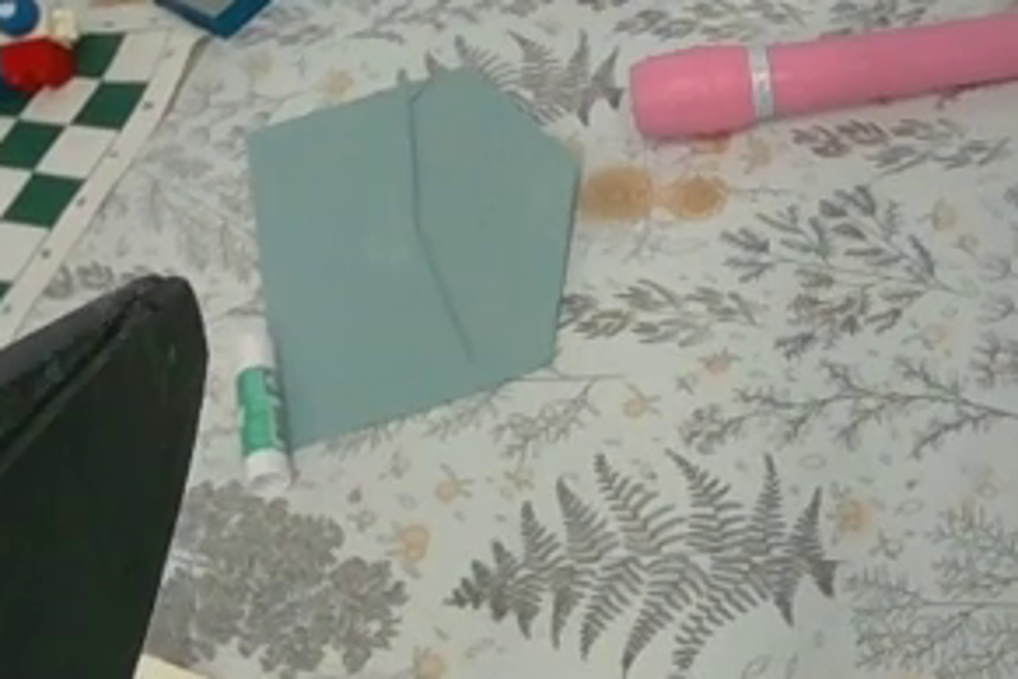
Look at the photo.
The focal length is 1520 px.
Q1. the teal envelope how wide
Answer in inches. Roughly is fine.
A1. 6 inches

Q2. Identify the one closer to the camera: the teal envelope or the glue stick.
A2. The glue stick

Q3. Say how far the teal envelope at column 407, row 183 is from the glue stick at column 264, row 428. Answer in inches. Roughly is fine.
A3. 6 inches

